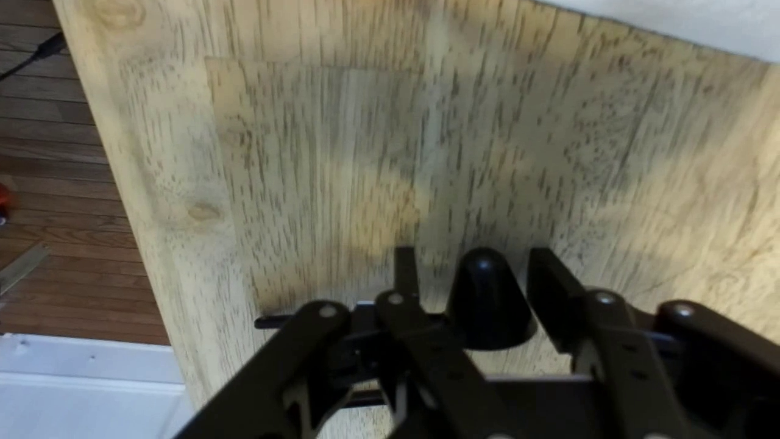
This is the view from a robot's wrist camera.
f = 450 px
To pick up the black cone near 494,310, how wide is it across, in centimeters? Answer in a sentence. The width across the black cone near 494,310 works out to 2.9 cm.
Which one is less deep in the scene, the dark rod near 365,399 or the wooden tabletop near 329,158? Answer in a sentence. Of the two, the dark rod near 365,399 and the wooden tabletop near 329,158, the one nearest the camera is the wooden tabletop.
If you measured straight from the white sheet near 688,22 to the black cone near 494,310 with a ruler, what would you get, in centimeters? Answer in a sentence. The 3D distance between the white sheet near 688,22 and the black cone near 494,310 comes to 10.1 cm.
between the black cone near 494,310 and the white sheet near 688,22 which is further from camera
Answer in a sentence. Of the black cone near 494,310 and the white sheet near 688,22, the camera is farther from the black cone.
